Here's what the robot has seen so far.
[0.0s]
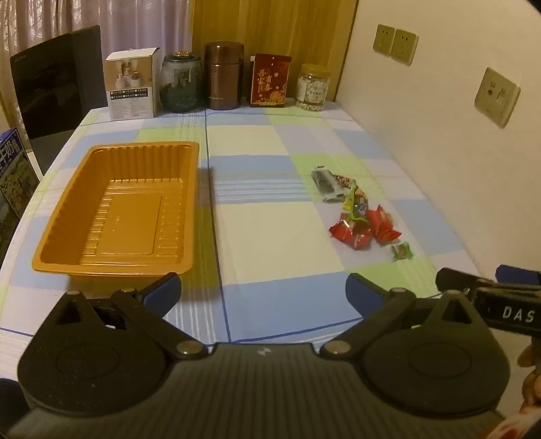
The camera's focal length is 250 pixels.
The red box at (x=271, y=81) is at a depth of 65.6 cm.
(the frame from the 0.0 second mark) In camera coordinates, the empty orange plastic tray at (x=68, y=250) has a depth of 27.4 cm.
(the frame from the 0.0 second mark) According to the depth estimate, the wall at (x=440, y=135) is 43.7 cm from the camera.
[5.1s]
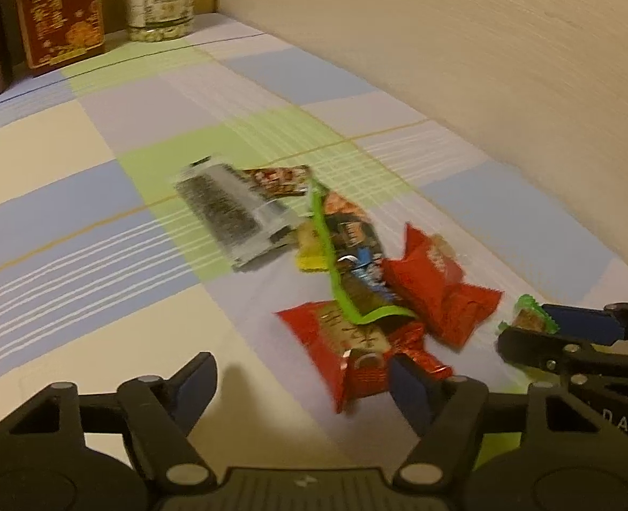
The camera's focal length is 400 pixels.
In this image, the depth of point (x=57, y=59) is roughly 38.8 cm.
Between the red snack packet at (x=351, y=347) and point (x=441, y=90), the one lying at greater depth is point (x=441, y=90).
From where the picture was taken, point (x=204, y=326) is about 19.5 cm away.
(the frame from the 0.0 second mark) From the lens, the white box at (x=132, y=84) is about 52.9 cm away.
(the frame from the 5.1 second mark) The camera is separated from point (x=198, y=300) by 20.5 cm.
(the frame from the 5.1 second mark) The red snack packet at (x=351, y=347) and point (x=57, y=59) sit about 50.0 cm from each other.
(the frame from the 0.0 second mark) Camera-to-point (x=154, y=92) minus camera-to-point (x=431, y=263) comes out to 21.4 cm.
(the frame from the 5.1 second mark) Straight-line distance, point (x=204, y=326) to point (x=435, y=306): 11.5 cm.
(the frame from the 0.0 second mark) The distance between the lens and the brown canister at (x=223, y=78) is 61.7 cm.
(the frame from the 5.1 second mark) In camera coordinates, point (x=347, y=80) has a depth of 42.8 cm.
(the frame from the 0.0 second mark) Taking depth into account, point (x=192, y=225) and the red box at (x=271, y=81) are 54.8 cm apart.
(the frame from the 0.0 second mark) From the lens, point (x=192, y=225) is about 29.1 cm away.
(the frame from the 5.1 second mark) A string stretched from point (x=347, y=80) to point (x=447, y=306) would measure 32.4 cm.
